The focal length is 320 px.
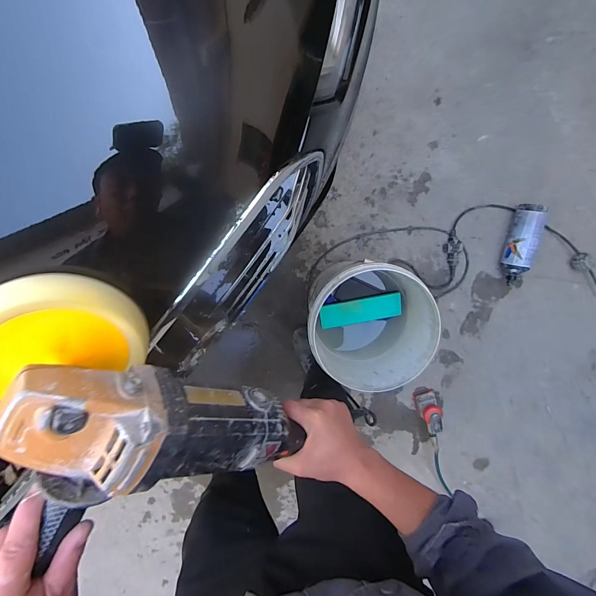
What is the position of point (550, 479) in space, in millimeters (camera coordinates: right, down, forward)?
(1175, 847, 1492)

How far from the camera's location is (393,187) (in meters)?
1.100

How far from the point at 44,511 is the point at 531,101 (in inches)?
58.33

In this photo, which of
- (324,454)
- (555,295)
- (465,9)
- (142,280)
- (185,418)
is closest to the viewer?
(185,418)

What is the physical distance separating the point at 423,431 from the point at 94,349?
1320mm

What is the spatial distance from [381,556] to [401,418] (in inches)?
37.11

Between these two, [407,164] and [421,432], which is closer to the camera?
[407,164]

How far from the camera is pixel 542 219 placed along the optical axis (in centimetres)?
106.3

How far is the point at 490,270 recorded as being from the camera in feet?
3.896

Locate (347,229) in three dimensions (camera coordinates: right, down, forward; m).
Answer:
(0.171, -0.237, 1.113)

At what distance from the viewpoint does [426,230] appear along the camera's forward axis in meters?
1.130

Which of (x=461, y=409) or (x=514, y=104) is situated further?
(x=461, y=409)

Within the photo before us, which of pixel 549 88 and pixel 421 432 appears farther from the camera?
pixel 421 432

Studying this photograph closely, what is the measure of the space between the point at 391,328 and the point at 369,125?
0.679 metres

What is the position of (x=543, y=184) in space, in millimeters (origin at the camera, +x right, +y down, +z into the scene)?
(887, -409, 1161)

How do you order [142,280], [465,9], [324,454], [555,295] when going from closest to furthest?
[324,454]
[142,280]
[465,9]
[555,295]

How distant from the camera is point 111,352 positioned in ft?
1.058

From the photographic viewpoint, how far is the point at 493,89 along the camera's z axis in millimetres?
1046

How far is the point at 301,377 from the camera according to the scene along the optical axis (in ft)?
3.900

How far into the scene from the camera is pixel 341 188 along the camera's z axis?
1.087 m

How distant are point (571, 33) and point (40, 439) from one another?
1.608 meters

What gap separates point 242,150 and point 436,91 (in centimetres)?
83.9

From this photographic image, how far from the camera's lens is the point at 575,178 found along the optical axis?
3.805 ft
